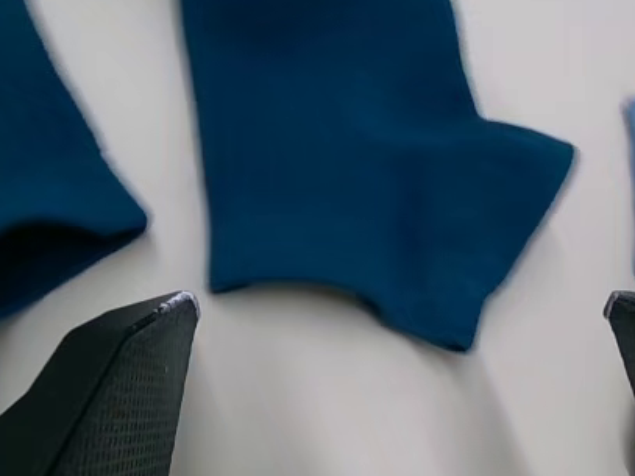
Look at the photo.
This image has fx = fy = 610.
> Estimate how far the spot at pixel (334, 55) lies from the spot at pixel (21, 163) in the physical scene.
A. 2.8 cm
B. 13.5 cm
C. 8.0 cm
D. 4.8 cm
C
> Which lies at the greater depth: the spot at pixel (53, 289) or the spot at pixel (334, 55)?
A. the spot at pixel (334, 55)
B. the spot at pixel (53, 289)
A
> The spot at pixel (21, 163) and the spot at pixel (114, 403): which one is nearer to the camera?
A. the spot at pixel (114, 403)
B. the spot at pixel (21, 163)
A
